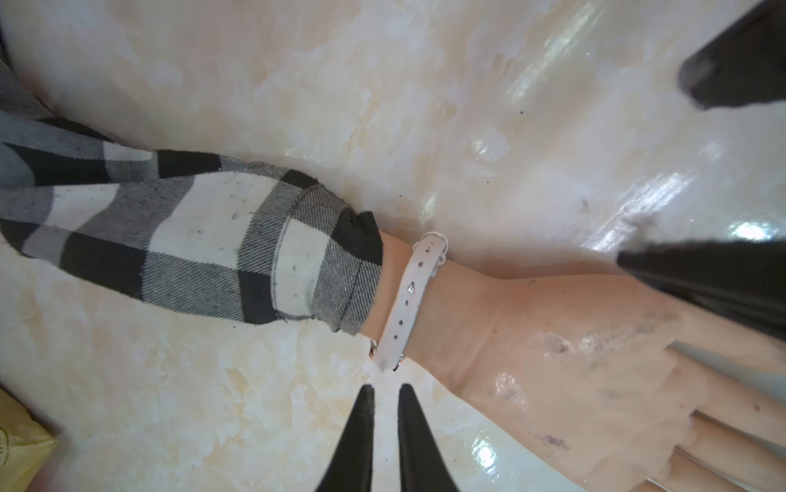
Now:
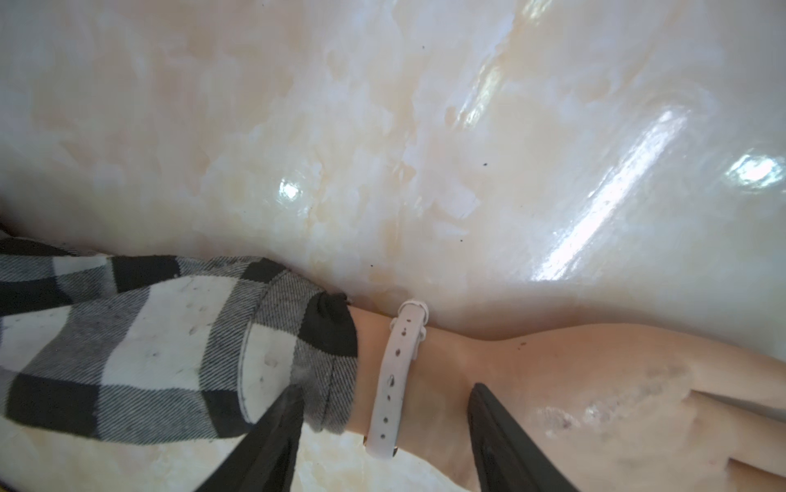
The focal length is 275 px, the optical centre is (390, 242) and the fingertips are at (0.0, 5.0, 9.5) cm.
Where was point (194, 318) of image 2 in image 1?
[236, 206]
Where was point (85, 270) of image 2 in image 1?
[130, 161]
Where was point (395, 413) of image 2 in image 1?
[410, 317]
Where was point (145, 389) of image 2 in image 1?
[188, 260]
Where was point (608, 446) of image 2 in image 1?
[595, 374]
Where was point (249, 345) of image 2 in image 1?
[287, 235]
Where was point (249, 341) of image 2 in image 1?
[286, 232]
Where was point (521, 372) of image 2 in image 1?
[529, 301]
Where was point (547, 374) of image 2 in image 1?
[551, 302]
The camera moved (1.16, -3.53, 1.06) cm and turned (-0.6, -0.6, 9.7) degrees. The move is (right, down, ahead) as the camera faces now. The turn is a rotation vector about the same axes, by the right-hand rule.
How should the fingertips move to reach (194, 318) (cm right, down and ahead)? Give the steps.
Match in image 1: (236, 206)
Lens distortion: small, but non-square pixels can throw off triangulation
Depth: about 10.8 cm
Right of the camera: about -7.7 cm
Down from the camera: about 2.8 cm
Offset = (right, down, depth) - fingertips = (-7.7, 2.8, 10.8) - (0.0, 5.0, 9.5) = (-7.7, -2.2, 1.3) cm
Would closing now pinch that exact spot? no
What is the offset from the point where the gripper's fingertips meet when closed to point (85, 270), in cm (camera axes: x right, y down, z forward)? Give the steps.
Match in image 1: (130, 161)
Lens distortion: small, but non-square pixels can throw off triangulation
Depth: about 13.8 cm
Right of the camera = (x - centre x) * depth / focal length = (85 - 390) * 13.8 / 275 = -15.3 cm
Down from the camera = (y - centre y) * depth / focal length = (270 - 242) * 13.8 / 275 = 1.4 cm
Offset = (right, down, depth) - fingertips = (-15.3, 1.4, 13.8) - (0.0, 5.0, 9.5) = (-15.3, -3.6, 4.3) cm
Would closing now pinch that exact spot? no
